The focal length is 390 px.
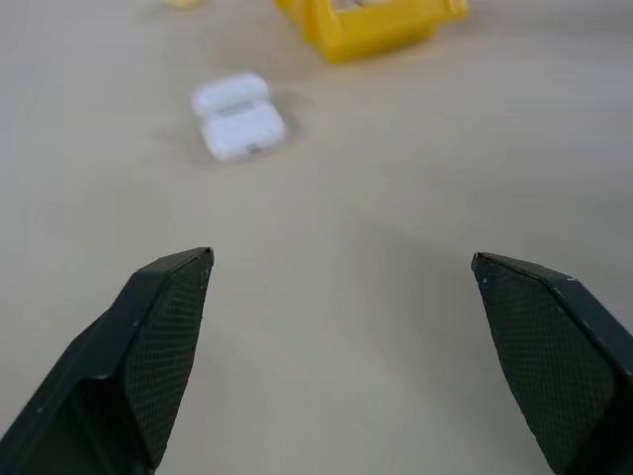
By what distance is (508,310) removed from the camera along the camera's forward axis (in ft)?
0.28

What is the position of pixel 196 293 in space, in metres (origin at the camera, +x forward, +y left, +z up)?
(0.089, 0.027, -0.012)

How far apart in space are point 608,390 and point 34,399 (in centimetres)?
8.5

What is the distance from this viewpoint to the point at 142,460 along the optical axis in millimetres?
66

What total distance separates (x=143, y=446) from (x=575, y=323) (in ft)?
0.25

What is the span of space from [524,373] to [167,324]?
7.1 centimetres

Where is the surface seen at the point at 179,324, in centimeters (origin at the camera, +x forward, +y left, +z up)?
(7.7, 2.7, -1.7)

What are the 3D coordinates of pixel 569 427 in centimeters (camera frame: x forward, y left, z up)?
(6.5, -4.4, -3.2)

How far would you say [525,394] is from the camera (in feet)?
0.25

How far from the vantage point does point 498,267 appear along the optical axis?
9.0 cm

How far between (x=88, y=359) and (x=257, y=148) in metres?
0.20

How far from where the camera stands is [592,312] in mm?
65

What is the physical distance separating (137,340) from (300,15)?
0.33 metres

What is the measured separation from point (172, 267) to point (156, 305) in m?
0.01

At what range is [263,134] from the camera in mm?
245

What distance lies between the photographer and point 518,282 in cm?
8.0

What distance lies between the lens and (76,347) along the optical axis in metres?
0.06

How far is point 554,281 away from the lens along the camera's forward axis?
0.07m
